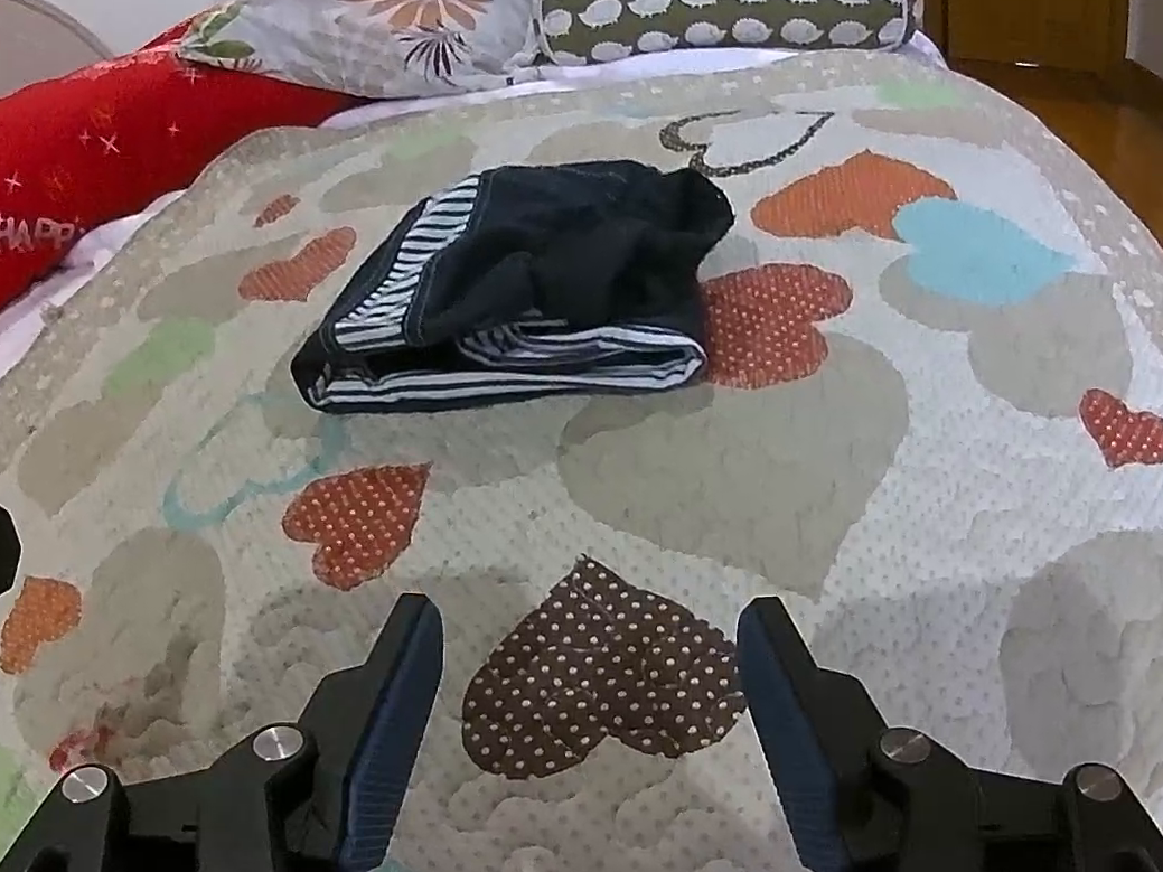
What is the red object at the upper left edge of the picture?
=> It looks like a red pillow or cushion with white star shapes and lettering on it.
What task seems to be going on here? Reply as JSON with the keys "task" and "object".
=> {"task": "folding or picking up clothing on a bed", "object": "dark garment with striped trim"}
Which sits closer to the camera, the quilt near x=990, y=555 or the pants near x=519, y=298, in this frame?
=> The quilt
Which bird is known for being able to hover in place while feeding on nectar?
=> The hummingbird is known for hovering in place while it feeds on nectar.
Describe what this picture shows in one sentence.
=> A two-fingered gripper points toward a folded dark garment with striped trim lying on a heart-patterned bed cover, with pillows at the far end.
What's the pants near x=519, y=298's width?
=> 161 millimetres
